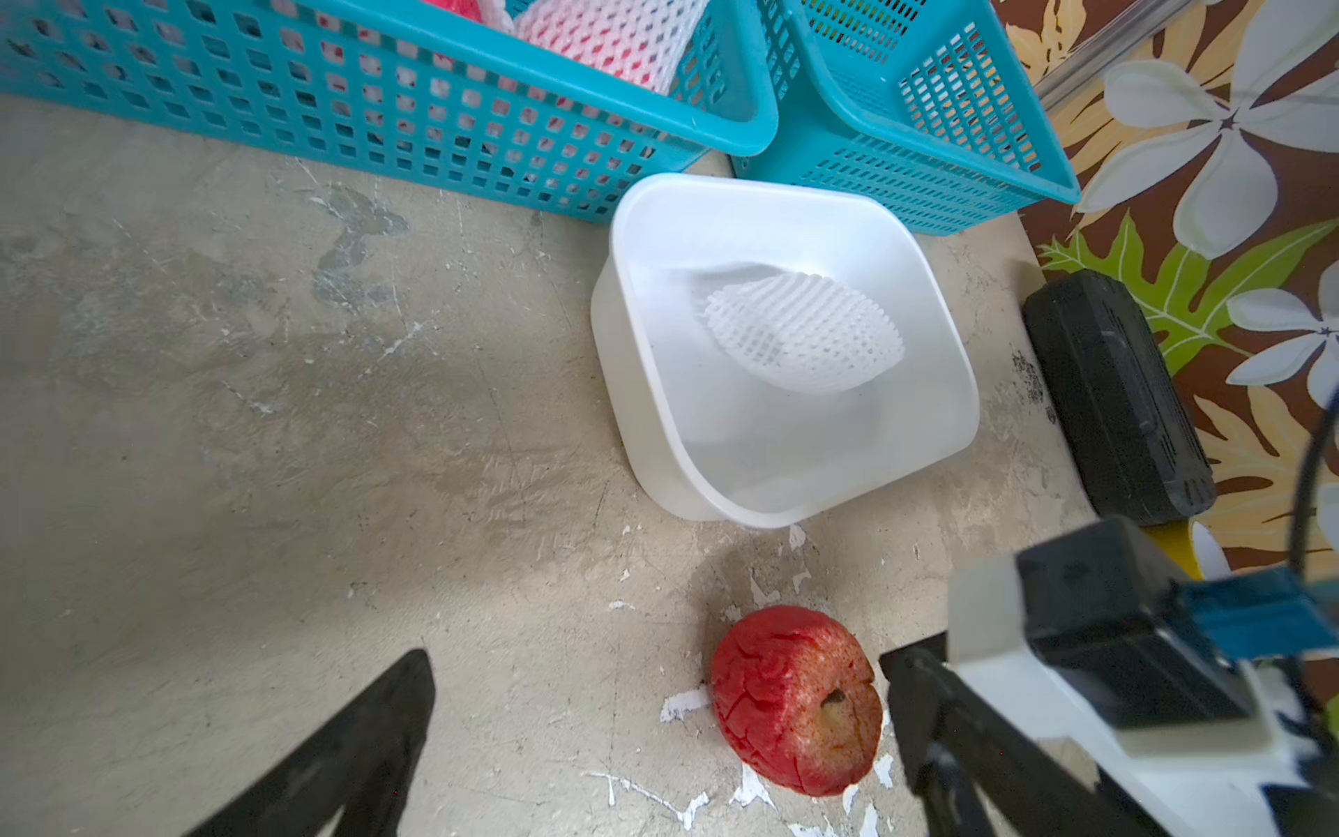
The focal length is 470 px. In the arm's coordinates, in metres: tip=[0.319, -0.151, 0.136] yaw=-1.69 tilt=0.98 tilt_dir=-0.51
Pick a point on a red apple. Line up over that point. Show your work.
Red apple: at (792, 675)
Going straight down, the gripper lands at: (523, 654)
Error right in the image ≈ 0.091 m
Error up in the image ≈ -0.007 m
Image right, in the arm's axes = (cos(yaw), sin(yaw)) = (cos(-1.69), sin(-1.69)) = (-0.119, -0.993)
Image up, in the arm's axes = (-sin(yaw), cos(yaw)) = (0.993, -0.119)
Move = error right × image right + error up × image up = 0.091 × (-0.119, -0.993) + (-0.007) × (0.993, -0.119) = (-0.018, -0.090) m
Target = tip + move = (0.319, -0.151) + (-0.018, -0.090) = (0.301, -0.241) m
Length of the move = √((-0.018)² + (-0.090)²) = 0.092 m
Lined up before the move (within 0.02 m)? 0.092 ≥ 0.02, so no
